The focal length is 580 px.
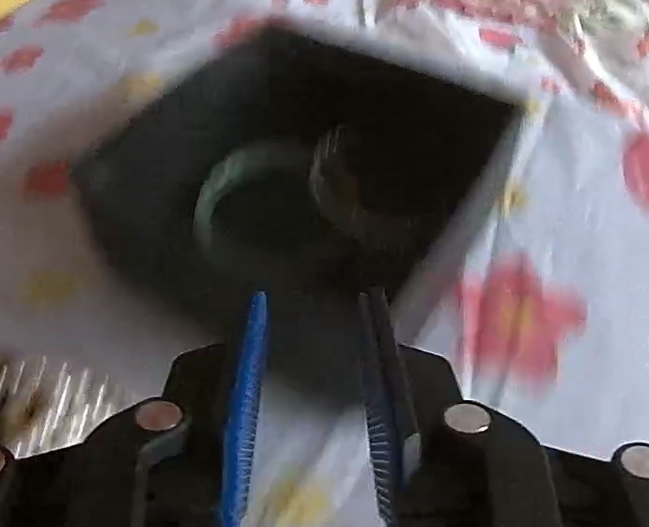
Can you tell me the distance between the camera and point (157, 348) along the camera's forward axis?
0.210 metres

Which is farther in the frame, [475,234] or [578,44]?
[578,44]

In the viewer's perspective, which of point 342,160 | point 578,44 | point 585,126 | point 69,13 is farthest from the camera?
point 578,44

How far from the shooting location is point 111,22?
1.222ft

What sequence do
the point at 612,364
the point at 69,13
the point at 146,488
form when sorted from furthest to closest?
1. the point at 69,13
2. the point at 612,364
3. the point at 146,488

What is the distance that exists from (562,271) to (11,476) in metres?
0.216

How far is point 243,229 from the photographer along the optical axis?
0.777 feet

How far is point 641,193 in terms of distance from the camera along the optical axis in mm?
254

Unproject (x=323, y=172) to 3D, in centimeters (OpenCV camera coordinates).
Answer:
(0.0, -3.7, 23.3)

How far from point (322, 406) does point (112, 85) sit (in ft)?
0.774

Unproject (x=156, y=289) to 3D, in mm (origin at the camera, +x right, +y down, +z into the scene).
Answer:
(-62, 11, 209)

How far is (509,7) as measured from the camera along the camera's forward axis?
0.910 meters

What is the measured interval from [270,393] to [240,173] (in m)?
0.105

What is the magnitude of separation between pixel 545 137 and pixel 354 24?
662mm

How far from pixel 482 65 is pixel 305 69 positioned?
0.607 meters

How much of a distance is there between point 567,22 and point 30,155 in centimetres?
89.4

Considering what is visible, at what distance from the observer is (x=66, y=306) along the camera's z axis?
0.725 ft

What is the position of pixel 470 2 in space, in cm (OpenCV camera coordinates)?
(25.9, -44.8, 91.4)

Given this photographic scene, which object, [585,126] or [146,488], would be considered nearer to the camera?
[146,488]

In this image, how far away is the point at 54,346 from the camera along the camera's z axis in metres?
0.210

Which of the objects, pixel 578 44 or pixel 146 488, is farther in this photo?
pixel 578 44

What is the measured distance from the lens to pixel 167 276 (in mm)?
193

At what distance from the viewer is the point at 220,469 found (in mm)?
77
